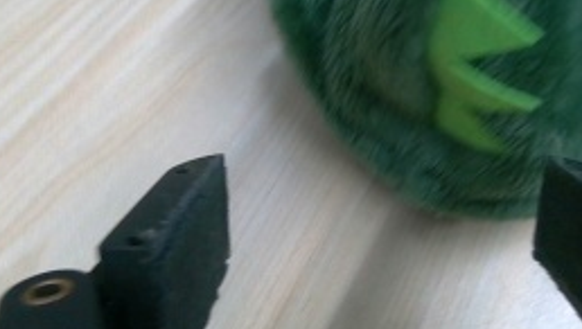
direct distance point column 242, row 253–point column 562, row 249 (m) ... 0.089
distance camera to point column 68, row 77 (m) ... 0.175
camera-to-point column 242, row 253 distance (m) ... 0.146
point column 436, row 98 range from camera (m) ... 0.108
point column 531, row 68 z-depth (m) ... 0.097
